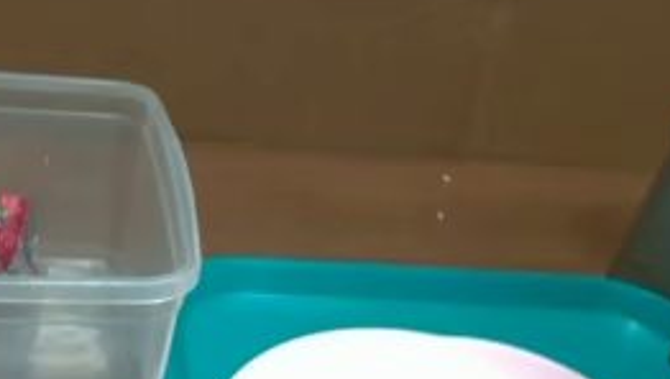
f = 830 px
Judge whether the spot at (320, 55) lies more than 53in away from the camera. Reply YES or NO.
NO
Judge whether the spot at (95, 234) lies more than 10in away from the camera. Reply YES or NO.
YES
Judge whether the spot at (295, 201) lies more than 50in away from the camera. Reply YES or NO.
NO
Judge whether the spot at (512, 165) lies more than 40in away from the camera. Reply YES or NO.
NO
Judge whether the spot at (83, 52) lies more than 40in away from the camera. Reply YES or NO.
NO
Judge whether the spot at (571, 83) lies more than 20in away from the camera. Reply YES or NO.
YES
